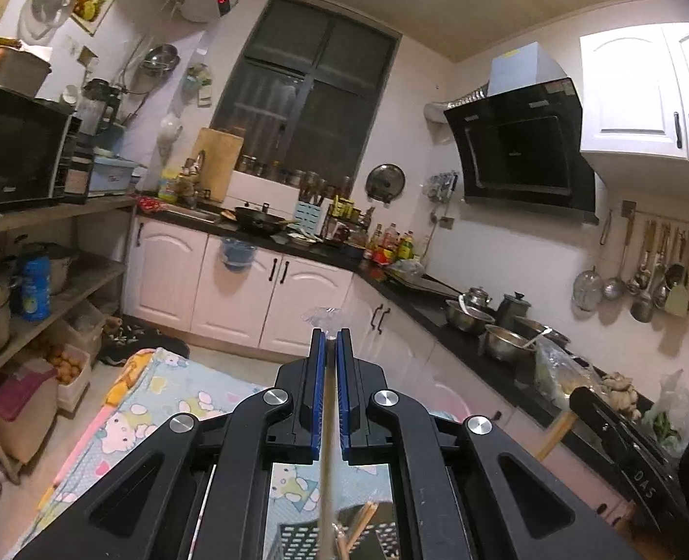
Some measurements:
I'd like the distance from the camera to the spot at (152, 227).
Roughly 1.30m from the viewpoint.
I'd like the distance from the camera to the spot at (317, 214).
Roughly 2.08m from the viewpoint.
I'd like the distance from the camera to the spot at (213, 413).
Roughly 0.47m from the viewpoint.
I'd like the distance from the camera to the spot at (251, 378).
Roughly 1.48m from the viewpoint.
I'd like the distance from the camera to the spot at (438, 145).
Roughly 2.13m from the viewpoint.
